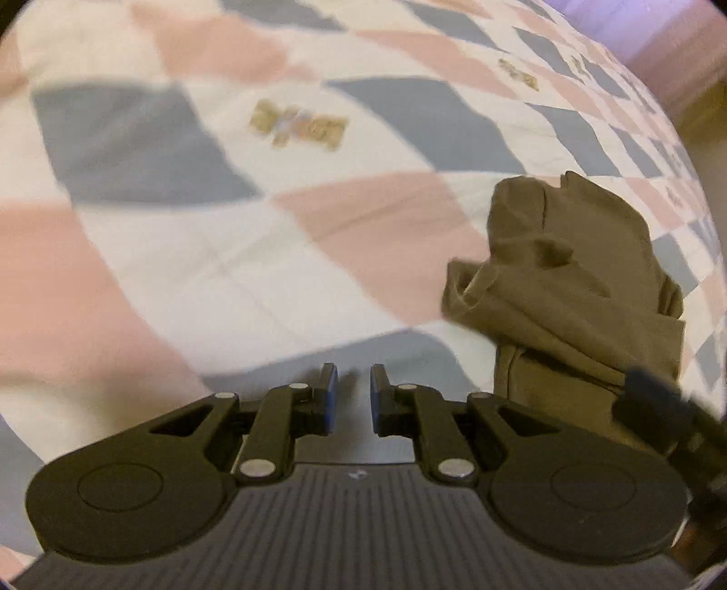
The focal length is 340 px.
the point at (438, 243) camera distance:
22 centimetres
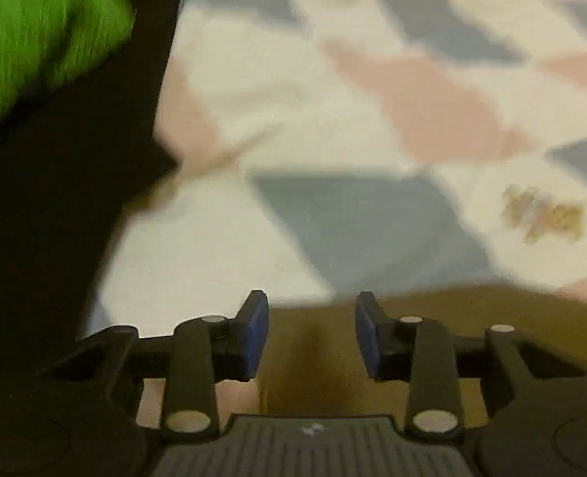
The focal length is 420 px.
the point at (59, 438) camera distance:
5 centimetres
